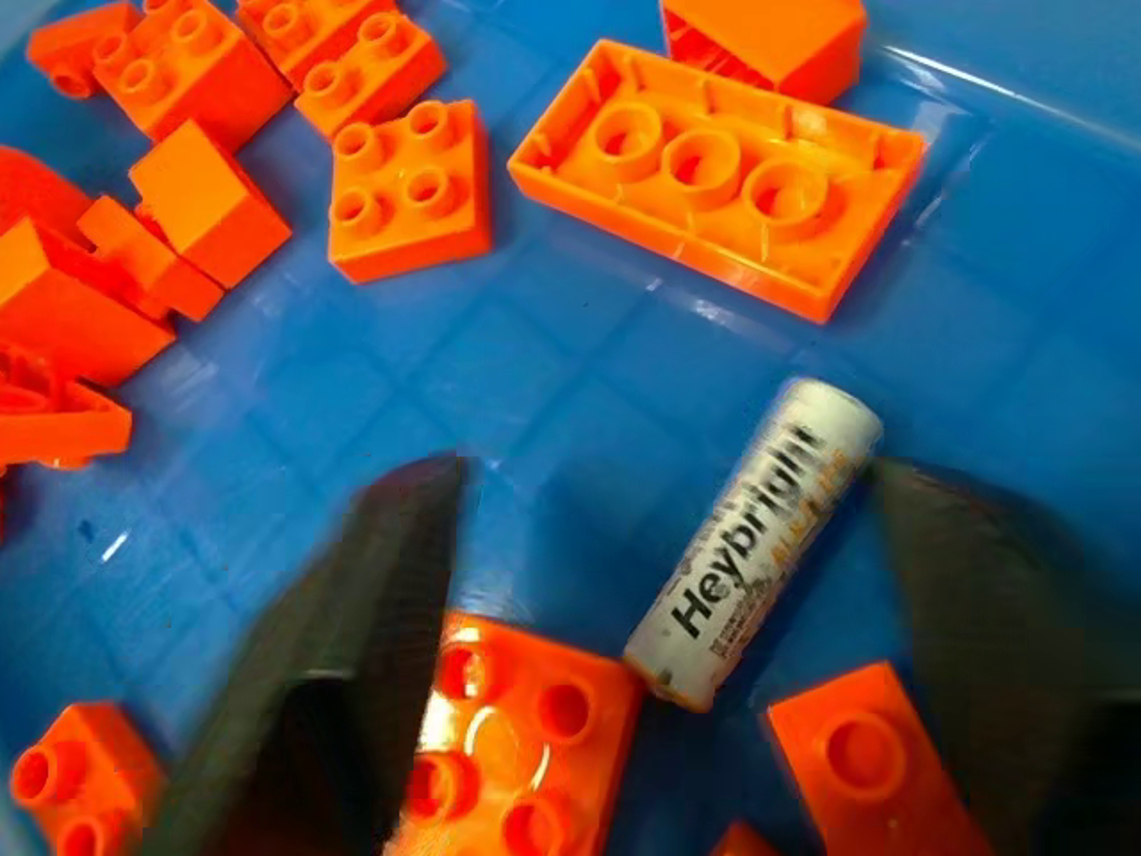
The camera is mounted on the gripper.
what depth is the batteries at
Answer in m. Round it.

0.10 metres

Would a 0.03 metres slot accommodate the batteries widthwise? True or false?

true

